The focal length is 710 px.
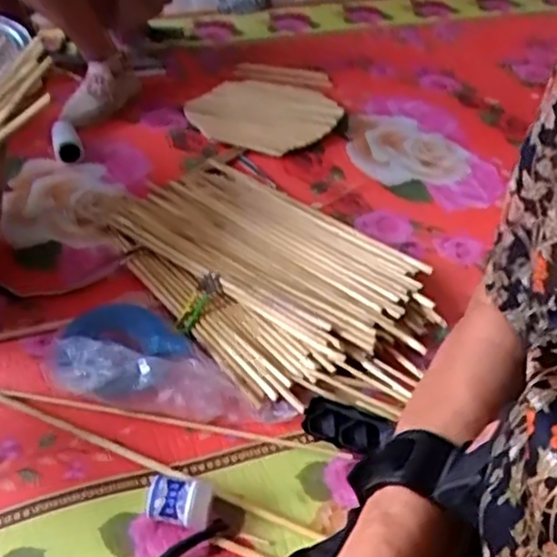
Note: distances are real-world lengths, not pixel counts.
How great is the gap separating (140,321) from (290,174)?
508 millimetres

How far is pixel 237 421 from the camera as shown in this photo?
87.3cm

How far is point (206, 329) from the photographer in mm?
972

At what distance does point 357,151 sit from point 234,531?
2.925 feet

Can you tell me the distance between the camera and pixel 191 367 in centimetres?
90.2

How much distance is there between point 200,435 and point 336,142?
78.5 centimetres

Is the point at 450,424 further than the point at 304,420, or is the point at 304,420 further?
the point at 304,420

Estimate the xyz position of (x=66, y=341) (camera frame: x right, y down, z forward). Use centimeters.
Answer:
(-25.9, 7.7, 87.0)

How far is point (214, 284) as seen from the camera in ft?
3.365

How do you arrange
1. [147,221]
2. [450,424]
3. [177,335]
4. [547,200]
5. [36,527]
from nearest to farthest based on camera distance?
1. [547,200]
2. [450,424]
3. [36,527]
4. [177,335]
5. [147,221]

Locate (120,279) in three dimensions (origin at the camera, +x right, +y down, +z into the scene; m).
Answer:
(-0.232, 0.002, 1.049)

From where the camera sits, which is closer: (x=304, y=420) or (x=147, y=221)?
(x=304, y=420)

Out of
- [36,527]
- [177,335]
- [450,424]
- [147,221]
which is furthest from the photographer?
[147,221]

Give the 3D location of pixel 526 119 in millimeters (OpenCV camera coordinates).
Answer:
(646, -413, 1853)

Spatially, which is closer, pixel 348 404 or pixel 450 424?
pixel 450 424

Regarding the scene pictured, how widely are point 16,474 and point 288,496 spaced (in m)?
0.307

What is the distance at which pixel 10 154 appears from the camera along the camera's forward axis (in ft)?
3.961

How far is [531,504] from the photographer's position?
220mm

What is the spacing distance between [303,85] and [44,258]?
0.906 metres

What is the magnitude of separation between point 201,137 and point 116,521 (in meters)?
0.858

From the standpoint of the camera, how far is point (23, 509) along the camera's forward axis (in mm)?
769

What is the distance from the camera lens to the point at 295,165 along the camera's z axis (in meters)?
1.387

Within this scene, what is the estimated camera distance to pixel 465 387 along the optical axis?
0.374 m
